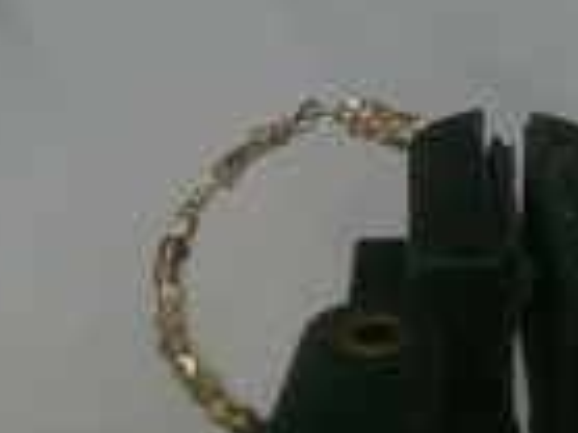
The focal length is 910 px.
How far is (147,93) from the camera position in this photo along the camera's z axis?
25.1cm

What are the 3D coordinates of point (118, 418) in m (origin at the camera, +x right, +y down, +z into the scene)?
(-0.037, 0.044, 0.211)

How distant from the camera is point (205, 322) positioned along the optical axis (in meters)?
0.218

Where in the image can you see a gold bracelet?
(176,285)

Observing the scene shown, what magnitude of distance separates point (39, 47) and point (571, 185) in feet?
0.680

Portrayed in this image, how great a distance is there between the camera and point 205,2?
0.861 ft

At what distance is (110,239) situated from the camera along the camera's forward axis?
23.2 cm

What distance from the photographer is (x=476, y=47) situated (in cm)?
24.0

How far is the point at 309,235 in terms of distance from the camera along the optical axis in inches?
8.79

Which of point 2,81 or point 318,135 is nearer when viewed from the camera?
point 318,135

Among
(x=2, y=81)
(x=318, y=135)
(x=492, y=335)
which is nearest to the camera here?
(x=492, y=335)

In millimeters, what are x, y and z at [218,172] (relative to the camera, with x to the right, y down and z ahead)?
(-17, -12, 236)

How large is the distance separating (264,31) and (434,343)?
195 millimetres

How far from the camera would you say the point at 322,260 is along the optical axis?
0.721 feet

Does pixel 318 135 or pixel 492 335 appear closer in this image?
pixel 492 335

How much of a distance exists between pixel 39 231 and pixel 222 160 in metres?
0.048

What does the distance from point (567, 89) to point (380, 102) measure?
0.050 metres

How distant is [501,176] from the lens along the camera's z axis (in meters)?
0.092
